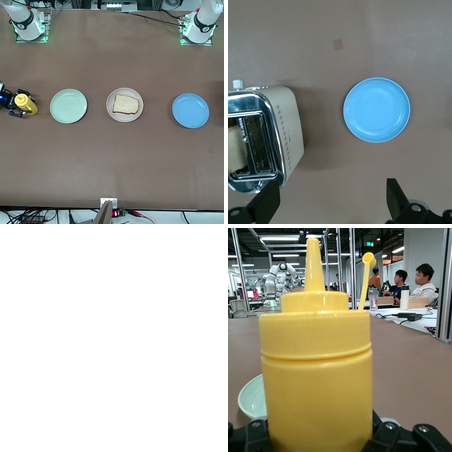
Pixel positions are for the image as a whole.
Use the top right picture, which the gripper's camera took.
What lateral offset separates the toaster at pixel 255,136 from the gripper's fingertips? Left: 20.9 centimetres
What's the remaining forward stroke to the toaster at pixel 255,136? 27.2 centimetres
